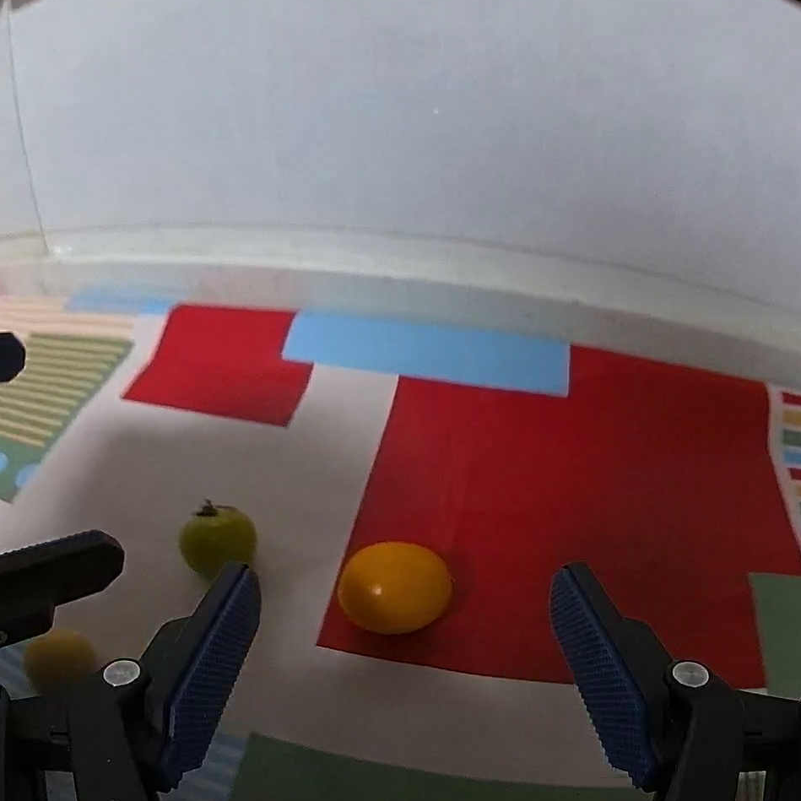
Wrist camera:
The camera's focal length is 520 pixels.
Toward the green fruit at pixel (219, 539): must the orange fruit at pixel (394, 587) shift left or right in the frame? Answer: left
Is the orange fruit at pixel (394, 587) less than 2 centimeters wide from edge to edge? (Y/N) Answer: N
